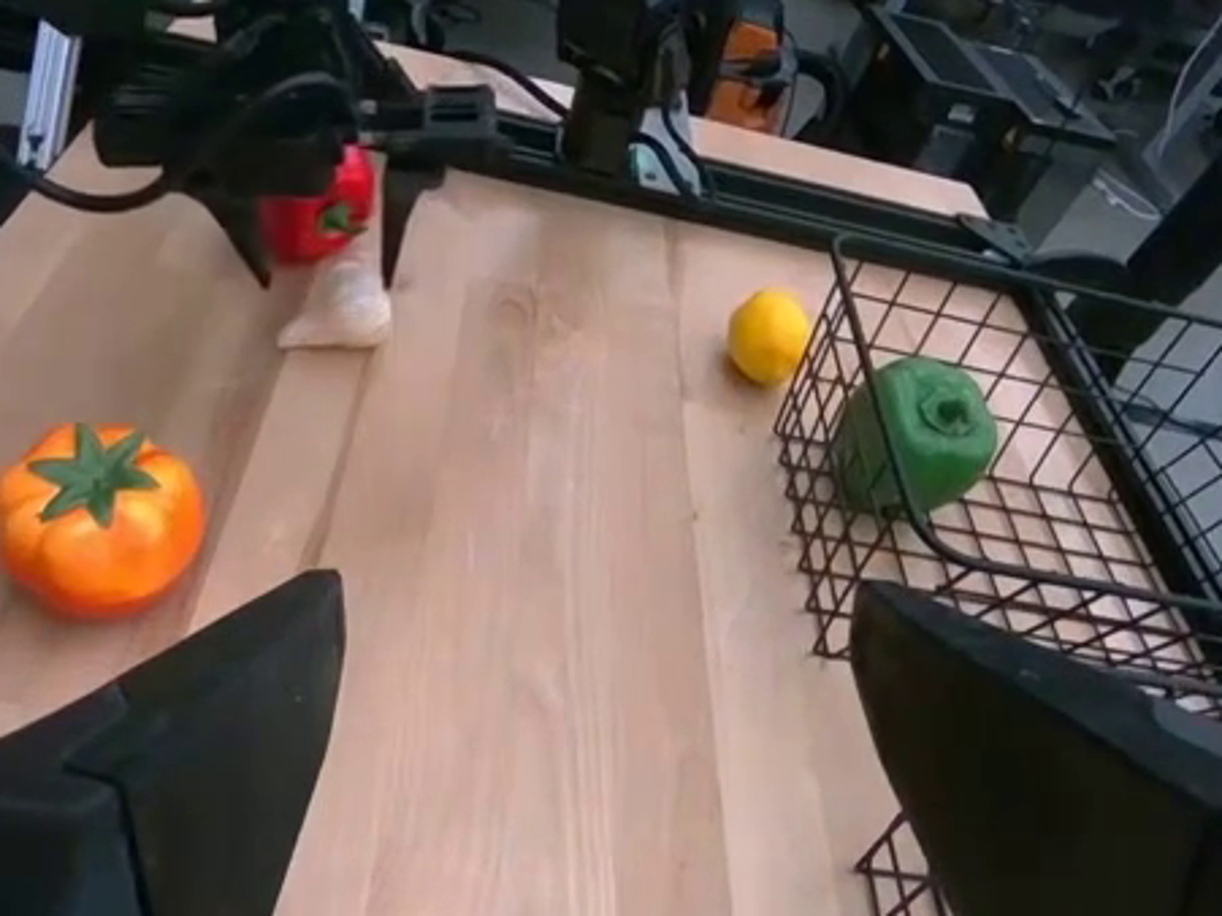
An arrow in the image starts at the lemon and ends at the whitish bulb. Ignoring vertical movement, which way does it point, left or right? Answer in JSON.
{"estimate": "left"}

If the arm picks up the whitish bulb and sets it down on the lemon, is its sideways motion in the image leftward? Answer in JSON.
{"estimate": "no"}

